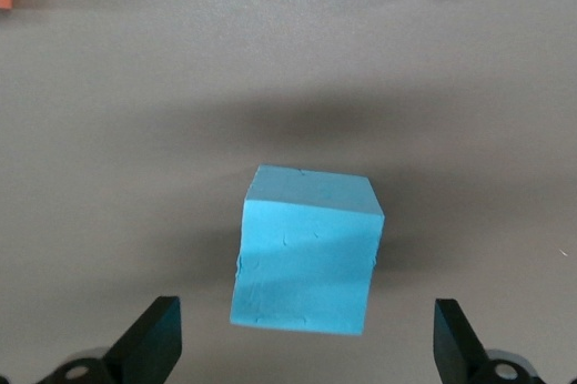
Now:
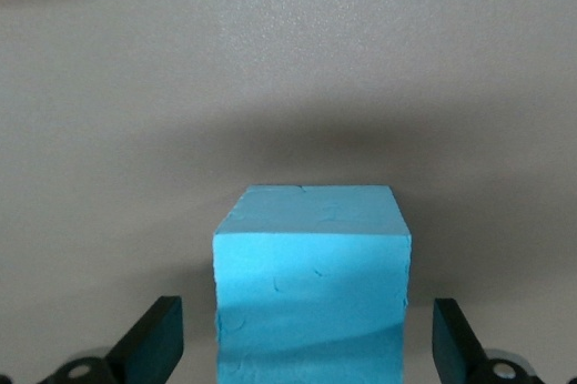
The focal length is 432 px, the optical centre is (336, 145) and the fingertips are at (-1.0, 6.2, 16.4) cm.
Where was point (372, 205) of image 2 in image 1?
[356, 191]
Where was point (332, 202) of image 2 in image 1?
[326, 185]
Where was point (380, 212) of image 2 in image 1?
[362, 196]
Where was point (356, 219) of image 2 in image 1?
[345, 199]
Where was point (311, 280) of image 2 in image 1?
[310, 240]
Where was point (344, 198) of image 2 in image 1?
[334, 183]
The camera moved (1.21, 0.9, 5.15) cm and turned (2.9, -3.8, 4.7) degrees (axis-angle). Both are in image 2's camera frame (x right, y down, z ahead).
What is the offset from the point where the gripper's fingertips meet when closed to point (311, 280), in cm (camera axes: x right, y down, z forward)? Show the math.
Match in image 1: (310, 240)
Lens distortion: small
Corrected for the turn = (310, 240) rotated by (-2.9, 3.8, -4.7) degrees = (347, 264)
Parallax in x = 347 - 311 = 36 px
Pixels from centre = 347 - 336 = 11 px
Depth = (focal length * move right - pixels from centre * move ahead) / parallax = (432 * 1.21 - 11 * 5.15) / 36 = (522.72 - 56.65) / 36 = 466.07 / 36 = 12.9 cm
Right of the camera = (x - centre x) * depth / focal length = (311 - 336) * 12.9 / 432 = -0.7 cm
Down from the camera = (y - centre y) * depth / focal length = (280 - 145) * 12.9 / 432 = 4.0 cm
Offset = (right, down, depth) - fingertips = (-0.7, 4.0, 12.9) - (-1.0, 6.2, 16.4) = (0.3, -2.2, -3.5) cm
Would the fingertips close on that exact spot? no
